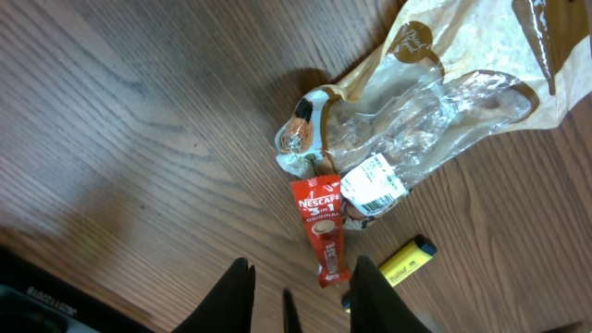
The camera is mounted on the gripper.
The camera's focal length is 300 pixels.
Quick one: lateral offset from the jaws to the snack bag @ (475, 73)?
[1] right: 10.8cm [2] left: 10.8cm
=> 1
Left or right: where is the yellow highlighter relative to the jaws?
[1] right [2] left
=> 1
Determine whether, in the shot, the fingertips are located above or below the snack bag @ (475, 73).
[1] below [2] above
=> 1
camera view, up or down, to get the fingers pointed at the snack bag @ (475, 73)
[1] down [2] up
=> 2
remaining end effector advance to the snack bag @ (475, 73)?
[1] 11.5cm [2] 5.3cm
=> 1
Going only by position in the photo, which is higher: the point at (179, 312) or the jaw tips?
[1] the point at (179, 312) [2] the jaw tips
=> 2
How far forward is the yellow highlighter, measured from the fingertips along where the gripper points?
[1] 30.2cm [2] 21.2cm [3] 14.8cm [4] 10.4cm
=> 3
